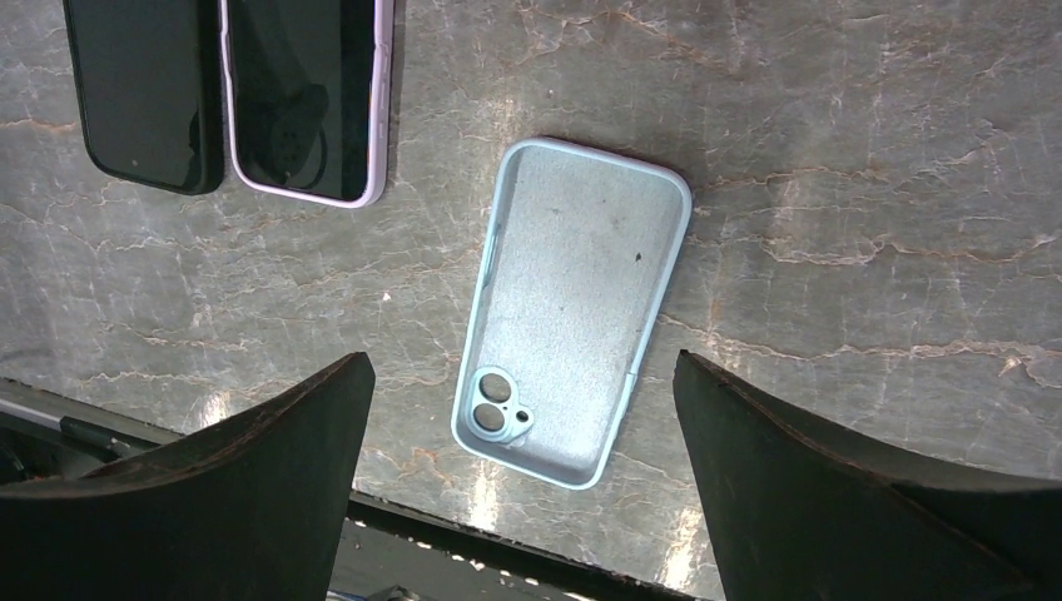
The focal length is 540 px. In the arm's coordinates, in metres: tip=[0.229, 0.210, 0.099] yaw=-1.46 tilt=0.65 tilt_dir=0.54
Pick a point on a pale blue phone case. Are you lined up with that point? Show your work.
Pale blue phone case: pixel (577, 288)
Spot straight below the gripper: (586, 283)
Offset right in the image ≈ -0.004 m
Offset up in the image ≈ -0.003 m
Image right, in the arm's axes = (cos(yaw), sin(yaw)) = (cos(-1.46), sin(-1.46)) = (0.111, -0.994)
Image up, in the arm's axes = (-sin(yaw), cos(yaw)) = (0.994, 0.111)
Move = offset right · image right + offset up · image up = -0.004 · (0.111, -0.994) + (-0.003) · (0.994, 0.111) = (-0.003, 0.004) m
Goal = tip + move = (0.229, 0.210) + (-0.003, 0.004) = (0.226, 0.214) m
Length of the move = √((-0.003)² + 0.004²) = 0.005 m
Lined up (within 0.02 m)? 0.005 < 0.02, so yes
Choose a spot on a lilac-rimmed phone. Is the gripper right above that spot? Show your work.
Lilac-rimmed phone: pixel (307, 94)
Spot straight below the gripper: (586, 283)
Offset right in the image ≈ -0.119 m
Offset up in the image ≈ 0.079 m
Image right, in the arm's axes = (cos(yaw), sin(yaw)) = (cos(-1.46), sin(-1.46)) = (0.111, -0.994)
Image up, in the arm's axes = (-sin(yaw), cos(yaw)) = (0.994, 0.111)
Move = offset right · image right + offset up · image up = -0.119 · (0.111, -0.994) + 0.079 · (0.994, 0.111) = (0.065, 0.127) m
Goal = tip + move = (0.229, 0.210) + (0.065, 0.127) = (0.294, 0.337) m
Length of the move = √(0.065² + 0.127²) = 0.143 m
Lined up (within 0.02 m)? 0.143 ≥ 0.02, so no
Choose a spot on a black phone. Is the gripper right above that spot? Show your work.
Black phone: pixel (138, 88)
Spot straight below the gripper: (586, 283)
Offset right in the image ≈ -0.212 m
Offset up in the image ≈ 0.084 m
Image right, in the arm's axes = (cos(yaw), sin(yaw)) = (cos(-1.46), sin(-1.46)) = (0.111, -0.994)
Image up, in the arm's axes = (-sin(yaw), cos(yaw)) = (0.994, 0.111)
Move = offset right · image right + offset up · image up = -0.212 · (0.111, -0.994) + 0.084 · (0.994, 0.111) = (0.060, 0.220) m
Goal = tip + move = (0.229, 0.210) + (0.060, 0.220) = (0.289, 0.430) m
Length of the move = √(0.060² + 0.220²) = 0.228 m
Lined up (within 0.02 m)? 0.228 ≥ 0.02, so no
